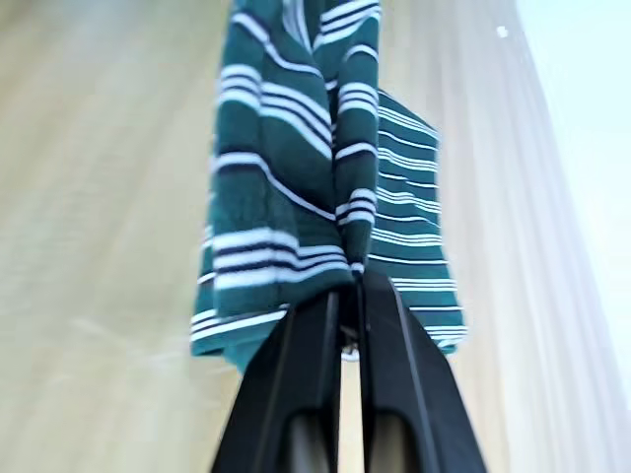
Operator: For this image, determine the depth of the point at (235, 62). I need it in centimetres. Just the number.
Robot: 10.8
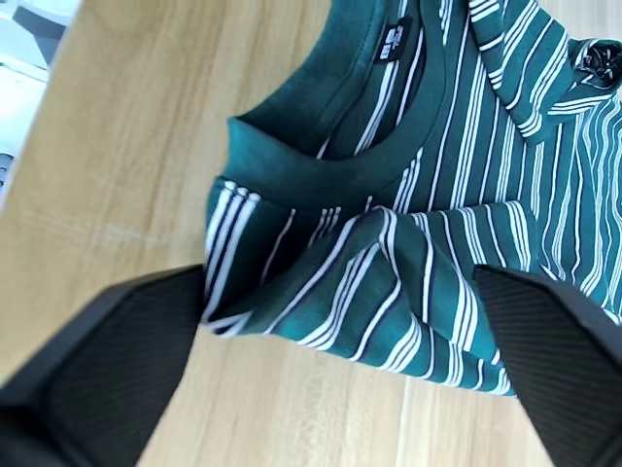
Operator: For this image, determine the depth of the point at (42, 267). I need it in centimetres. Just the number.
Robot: 9.8
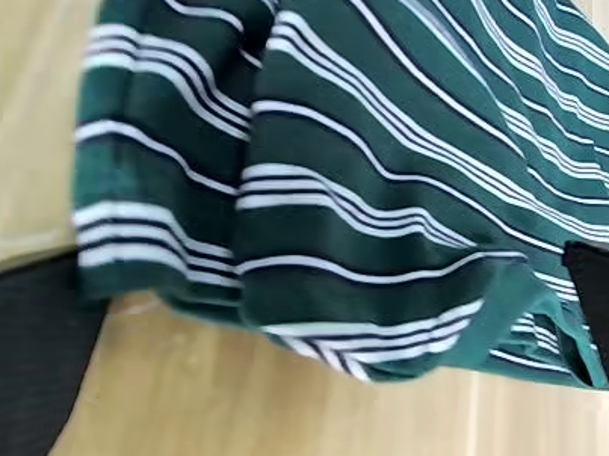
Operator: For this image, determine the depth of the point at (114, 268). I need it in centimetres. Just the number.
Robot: 7.8
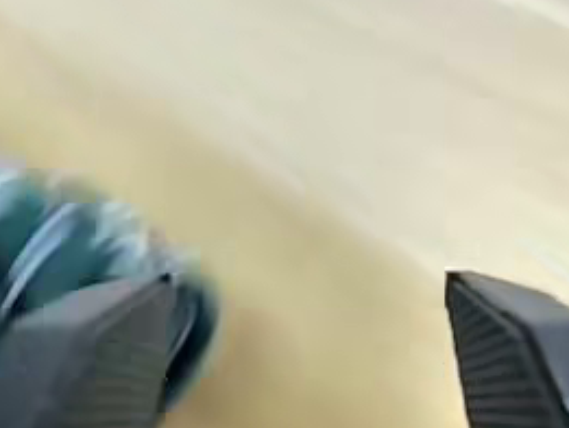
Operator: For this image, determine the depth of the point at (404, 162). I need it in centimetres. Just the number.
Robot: 18.9
